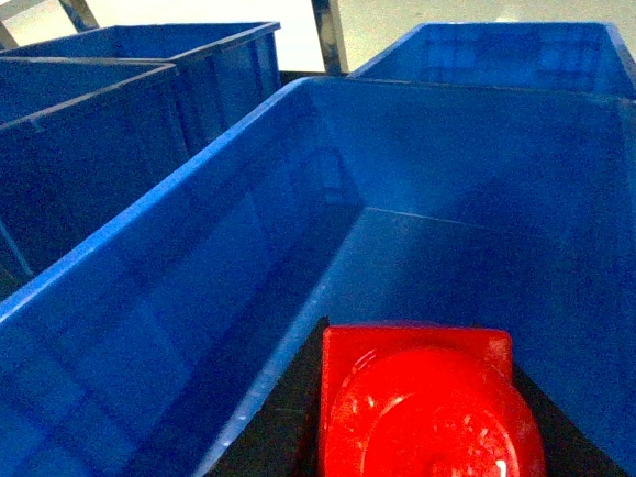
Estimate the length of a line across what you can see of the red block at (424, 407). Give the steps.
Physical size ≈ 3.2 cm
Edge pixels: (321, 407), (527, 407)
Size in pixels = 527 − 321 = 206 px
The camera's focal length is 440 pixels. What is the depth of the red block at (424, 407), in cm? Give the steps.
Depth = focal length × physical size ÷ size in pixels = 440 × 3.2 ÷ 206 = 6.8 cm
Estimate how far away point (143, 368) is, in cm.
32.0
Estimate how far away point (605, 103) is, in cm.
37.5
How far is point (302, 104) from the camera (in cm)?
46.9
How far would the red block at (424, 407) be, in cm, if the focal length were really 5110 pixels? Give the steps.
Depth = focal length × physical size ÷ size in pixels = 5110 × 3.2 ÷ 206 = 79.4 cm
